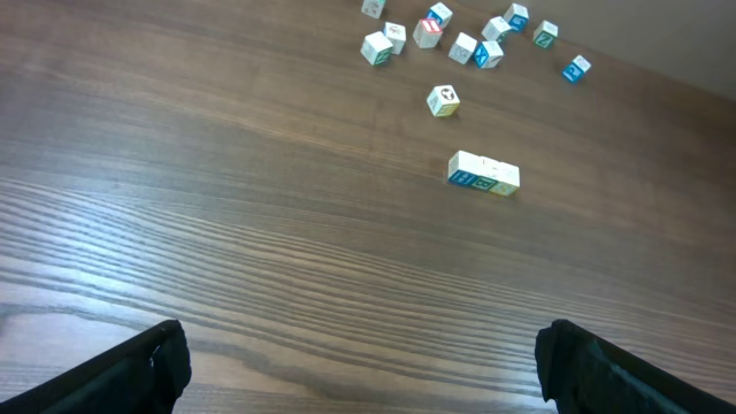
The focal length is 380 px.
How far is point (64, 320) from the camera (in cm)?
31.8
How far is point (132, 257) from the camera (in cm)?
35.2
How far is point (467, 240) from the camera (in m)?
0.463
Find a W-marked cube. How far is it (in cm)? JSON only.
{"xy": [376, 47], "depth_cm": 52.0}
